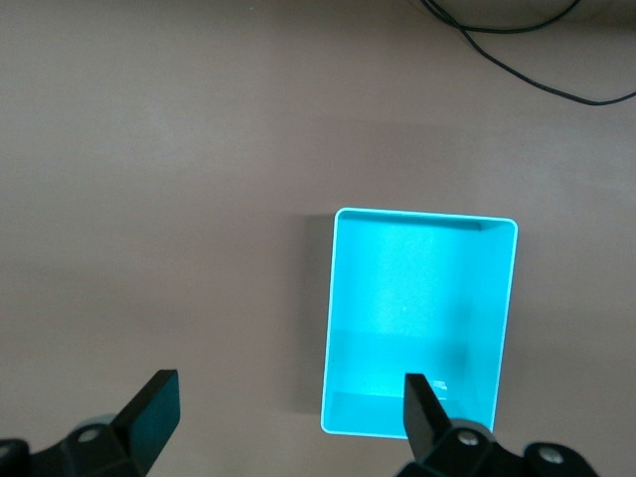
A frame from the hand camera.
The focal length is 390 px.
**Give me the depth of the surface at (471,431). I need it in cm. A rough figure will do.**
11 cm

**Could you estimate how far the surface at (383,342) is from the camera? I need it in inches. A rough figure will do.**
25 in

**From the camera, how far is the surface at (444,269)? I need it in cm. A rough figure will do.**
61 cm

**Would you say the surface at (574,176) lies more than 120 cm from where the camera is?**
no

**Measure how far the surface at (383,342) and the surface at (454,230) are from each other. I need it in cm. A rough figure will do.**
21 cm

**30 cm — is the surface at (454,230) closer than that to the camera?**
no

